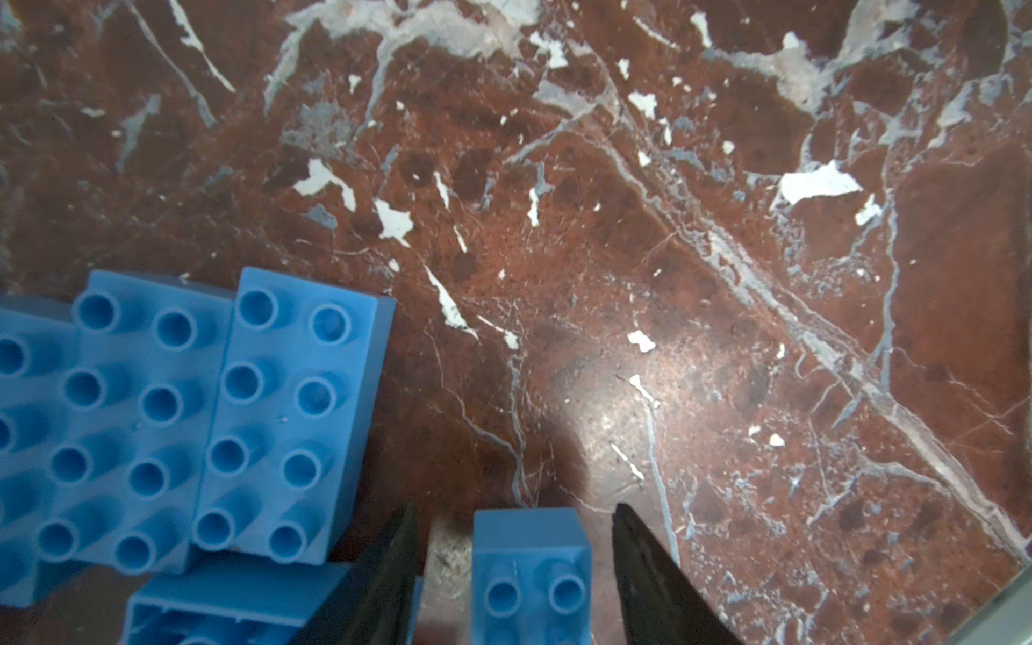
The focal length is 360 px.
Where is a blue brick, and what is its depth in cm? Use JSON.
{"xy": [532, 547], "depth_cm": 9.4}
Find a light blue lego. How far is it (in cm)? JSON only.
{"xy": [123, 462], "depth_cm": 8.5}
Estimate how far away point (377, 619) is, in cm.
7.2
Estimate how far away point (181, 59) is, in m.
0.099
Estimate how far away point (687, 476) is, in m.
0.117
